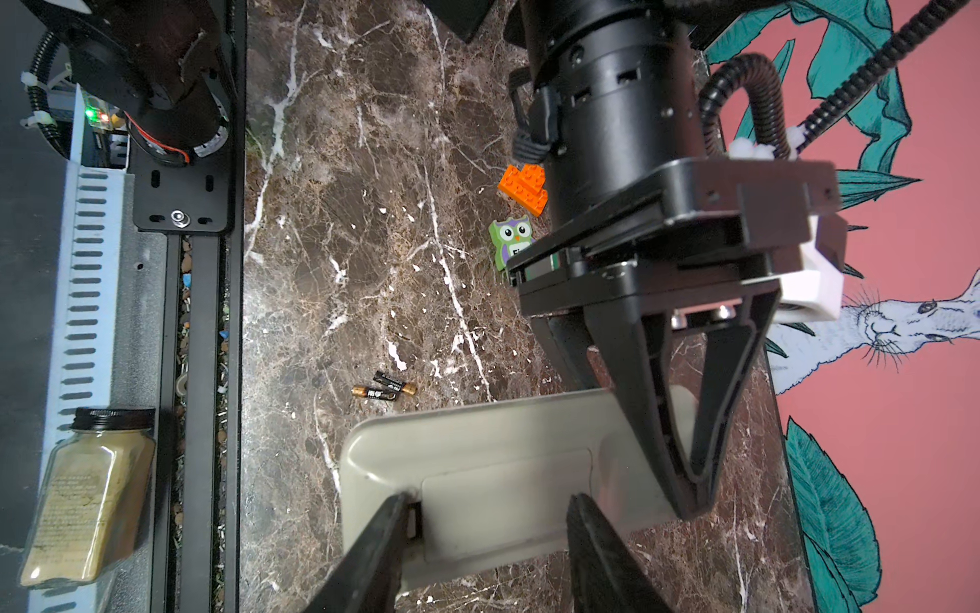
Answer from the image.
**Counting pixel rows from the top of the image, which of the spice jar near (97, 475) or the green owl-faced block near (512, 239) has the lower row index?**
the green owl-faced block

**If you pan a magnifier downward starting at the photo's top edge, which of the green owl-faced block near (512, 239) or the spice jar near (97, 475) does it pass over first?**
the green owl-faced block

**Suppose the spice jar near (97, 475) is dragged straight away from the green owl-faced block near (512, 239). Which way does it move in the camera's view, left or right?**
left

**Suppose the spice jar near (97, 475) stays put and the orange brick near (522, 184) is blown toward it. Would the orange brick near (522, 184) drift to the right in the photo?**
no

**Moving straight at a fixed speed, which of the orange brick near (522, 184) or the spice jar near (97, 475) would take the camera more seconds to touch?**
the orange brick

